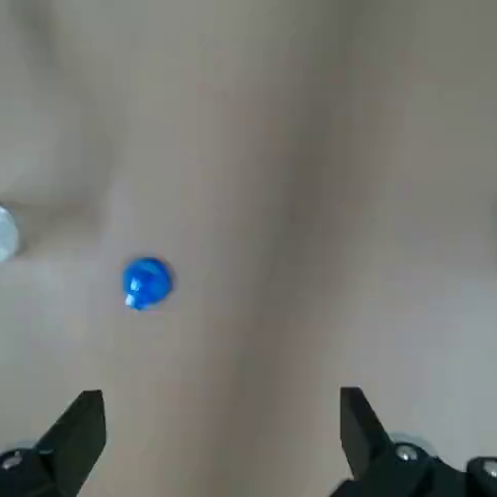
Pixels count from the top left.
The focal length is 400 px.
range to the cap from gripper tips (meters): 0.403
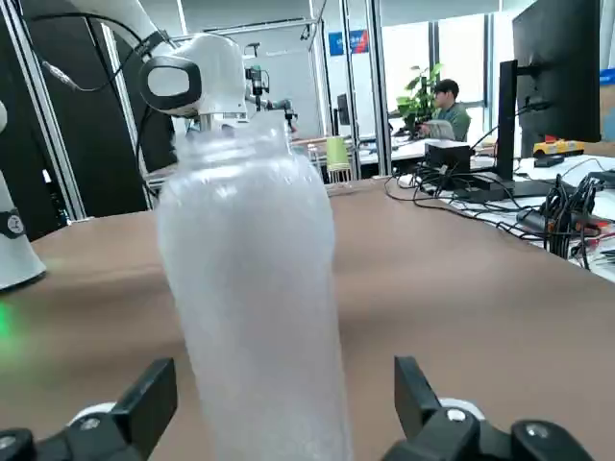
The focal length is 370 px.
range to the bottle from gripper tips (meters): 0.034
